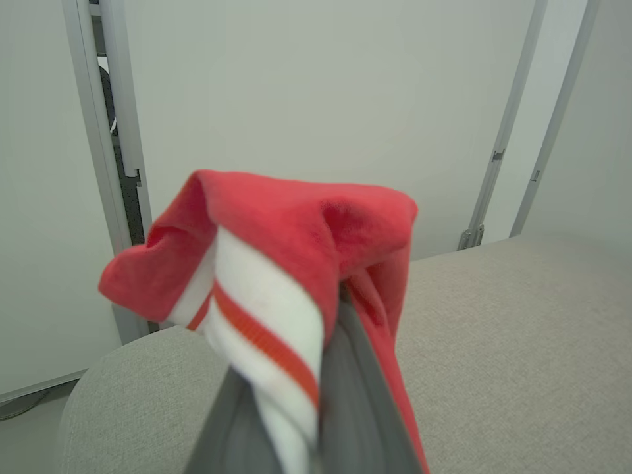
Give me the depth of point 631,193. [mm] 780
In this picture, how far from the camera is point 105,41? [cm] 46
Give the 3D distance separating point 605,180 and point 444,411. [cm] 86
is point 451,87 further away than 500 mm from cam Yes.
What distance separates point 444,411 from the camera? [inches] 13
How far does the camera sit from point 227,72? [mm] 555
